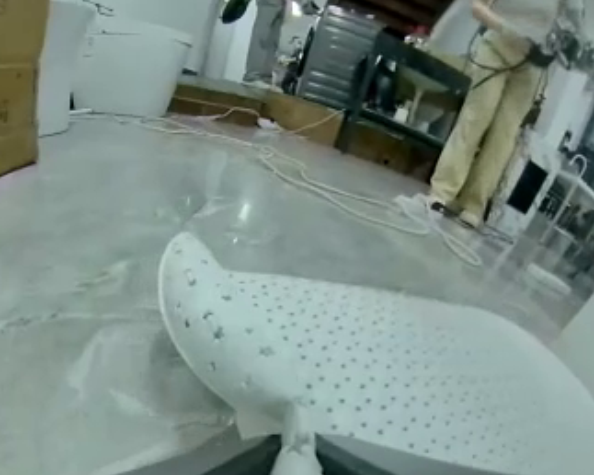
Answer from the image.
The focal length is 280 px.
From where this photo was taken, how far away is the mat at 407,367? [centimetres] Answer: 19.5 cm from the camera.
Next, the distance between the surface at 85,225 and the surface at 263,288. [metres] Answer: Roughly 0.239 m in a straight line.
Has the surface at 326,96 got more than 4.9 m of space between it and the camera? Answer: No
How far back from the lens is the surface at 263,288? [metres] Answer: Its depth is about 0.269 m.
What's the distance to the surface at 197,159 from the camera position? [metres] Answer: 0.704 m, roughly.
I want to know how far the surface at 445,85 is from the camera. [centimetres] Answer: The surface at 445,85 sits about 176.0 cm away.
